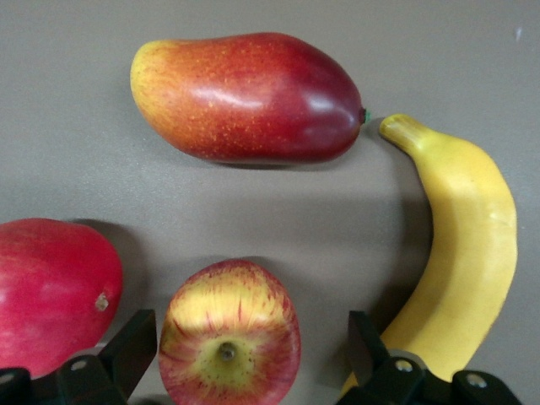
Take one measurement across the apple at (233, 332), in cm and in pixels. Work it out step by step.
Physical size ~ 6.1 cm
Edges: (162, 332), (299, 332)
Size in the image = 299 - 162 = 137 px
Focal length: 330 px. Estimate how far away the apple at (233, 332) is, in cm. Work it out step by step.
Distance from the camera = focal length * physical size / size in the image = 330 * 6.1 / 137 = 14.7 cm
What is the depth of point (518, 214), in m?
0.212
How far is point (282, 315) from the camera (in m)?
0.146
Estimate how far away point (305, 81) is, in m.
0.149
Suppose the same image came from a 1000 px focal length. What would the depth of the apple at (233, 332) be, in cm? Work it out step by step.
Distance from the camera = focal length * physical size / size in the image = 1000 * 6.1 / 137 = 44.5 cm
